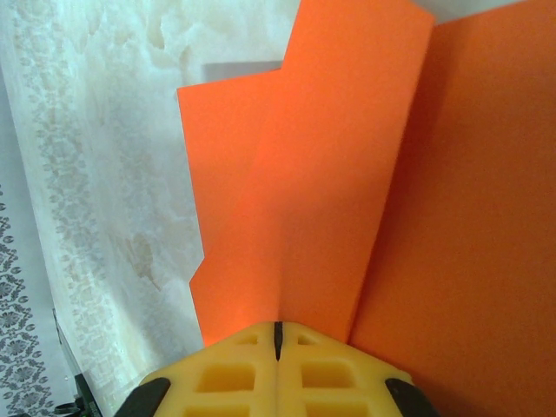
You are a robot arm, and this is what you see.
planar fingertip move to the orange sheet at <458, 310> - Right by 1.2 inches and up by 1.3 inches
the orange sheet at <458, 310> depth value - 2.3 inches
